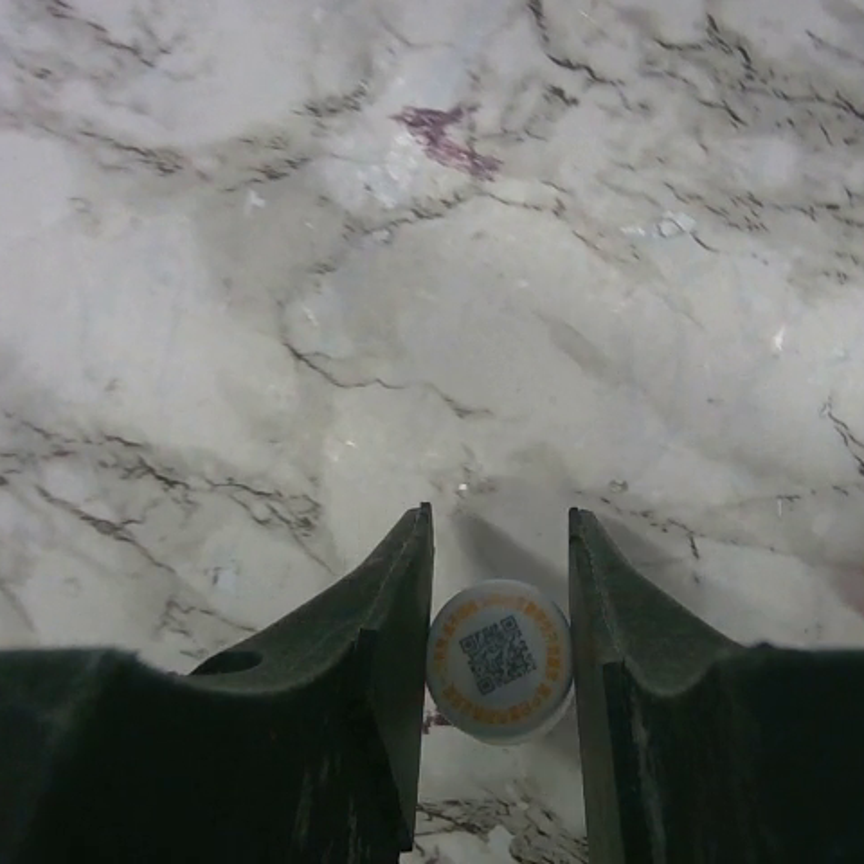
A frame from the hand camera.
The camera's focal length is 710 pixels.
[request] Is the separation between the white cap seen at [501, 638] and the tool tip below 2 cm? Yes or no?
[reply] No.
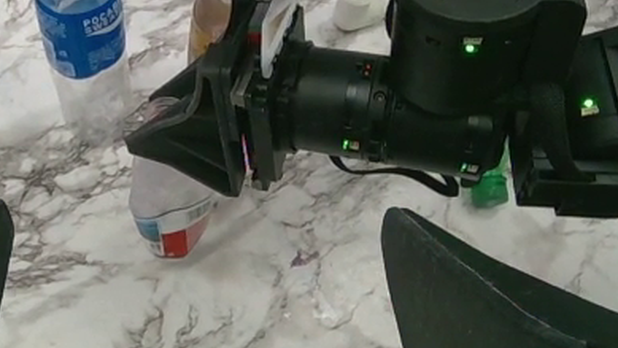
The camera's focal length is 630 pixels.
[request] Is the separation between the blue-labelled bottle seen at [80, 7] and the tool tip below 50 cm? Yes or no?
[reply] Yes.
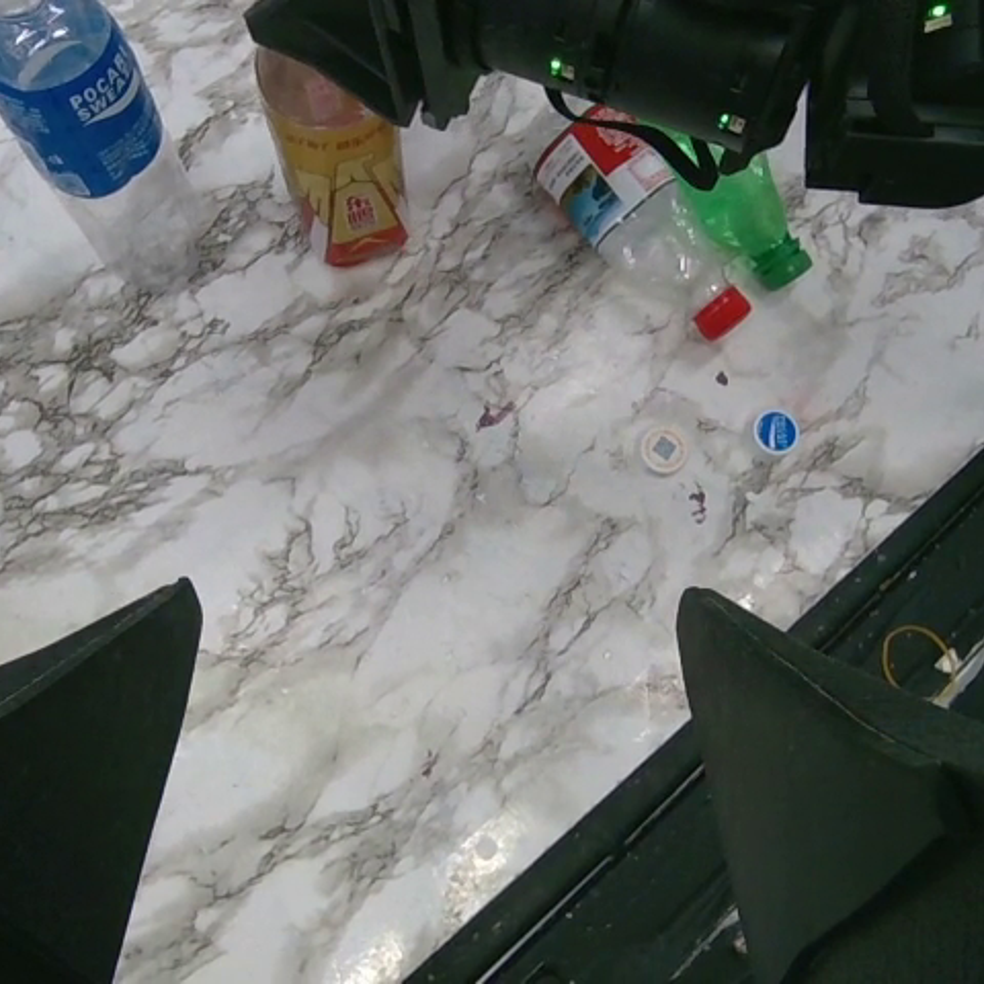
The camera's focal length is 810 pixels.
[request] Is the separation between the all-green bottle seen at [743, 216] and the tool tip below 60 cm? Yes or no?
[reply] Yes.
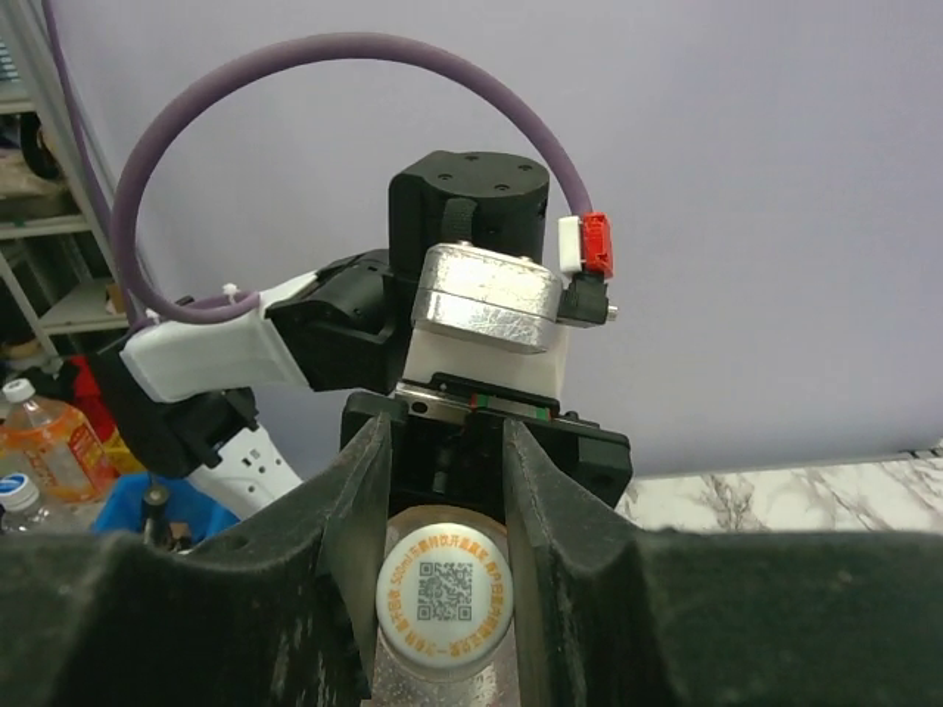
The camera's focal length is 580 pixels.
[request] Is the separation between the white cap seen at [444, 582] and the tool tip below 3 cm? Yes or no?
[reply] No.
